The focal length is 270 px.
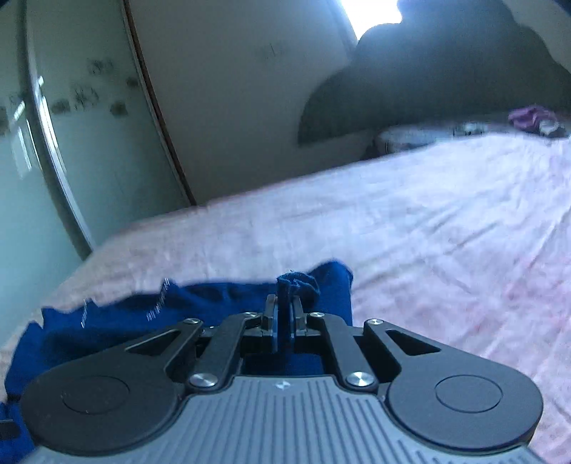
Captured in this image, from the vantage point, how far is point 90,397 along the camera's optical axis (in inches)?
1.55

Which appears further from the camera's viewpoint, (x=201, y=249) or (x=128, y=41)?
(x=128, y=41)

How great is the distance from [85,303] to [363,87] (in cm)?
131.2

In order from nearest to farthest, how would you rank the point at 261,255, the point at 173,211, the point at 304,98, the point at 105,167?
the point at 261,255, the point at 105,167, the point at 304,98, the point at 173,211

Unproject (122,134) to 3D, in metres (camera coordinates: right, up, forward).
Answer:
(-0.826, 0.529, 1.068)

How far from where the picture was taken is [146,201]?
1.200m

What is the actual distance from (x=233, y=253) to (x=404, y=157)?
403 millimetres

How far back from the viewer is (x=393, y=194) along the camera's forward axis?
0.358 metres

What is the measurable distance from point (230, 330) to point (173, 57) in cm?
162.8

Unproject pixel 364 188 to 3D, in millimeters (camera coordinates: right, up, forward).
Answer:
(126, 83, 413)

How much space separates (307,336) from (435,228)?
0.220 m

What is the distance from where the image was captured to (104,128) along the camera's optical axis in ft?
3.139

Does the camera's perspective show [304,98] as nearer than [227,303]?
No

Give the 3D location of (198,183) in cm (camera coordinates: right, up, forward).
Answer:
(-53.0, 33.2, 150.6)

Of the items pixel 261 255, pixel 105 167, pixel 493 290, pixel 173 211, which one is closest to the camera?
pixel 493 290

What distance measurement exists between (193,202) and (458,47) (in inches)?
69.11

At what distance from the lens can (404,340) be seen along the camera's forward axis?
7.6 cm

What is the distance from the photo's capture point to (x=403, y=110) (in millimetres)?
1082

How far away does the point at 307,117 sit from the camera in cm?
120.3

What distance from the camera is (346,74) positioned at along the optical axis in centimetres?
106.4

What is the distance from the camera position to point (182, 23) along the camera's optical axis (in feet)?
3.400

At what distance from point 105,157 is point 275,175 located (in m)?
0.878
